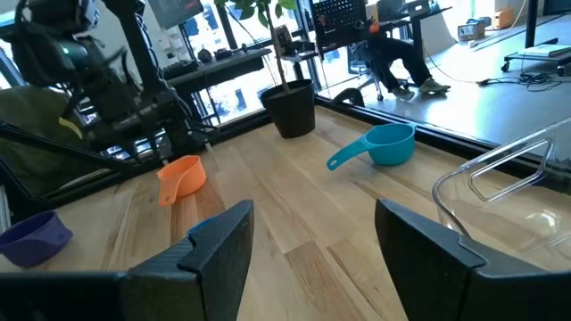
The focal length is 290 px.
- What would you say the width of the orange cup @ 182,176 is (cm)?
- 8.4cm.
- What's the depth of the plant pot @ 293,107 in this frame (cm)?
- 59.4cm.
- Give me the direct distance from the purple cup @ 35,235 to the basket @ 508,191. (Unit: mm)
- 650mm.
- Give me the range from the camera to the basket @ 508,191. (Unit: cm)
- 31.4cm.
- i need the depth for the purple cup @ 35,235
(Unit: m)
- 0.440m.
